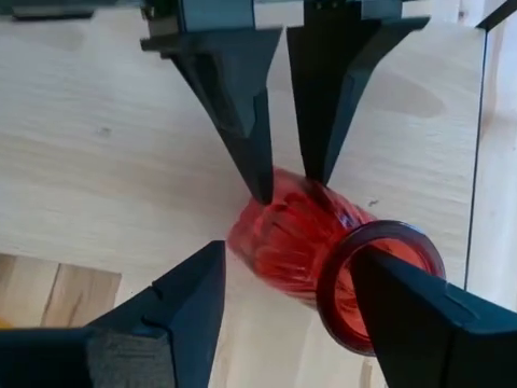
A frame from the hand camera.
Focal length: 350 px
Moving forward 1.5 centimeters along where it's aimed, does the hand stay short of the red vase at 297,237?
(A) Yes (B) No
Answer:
A
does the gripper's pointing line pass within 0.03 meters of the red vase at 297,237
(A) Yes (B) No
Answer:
A
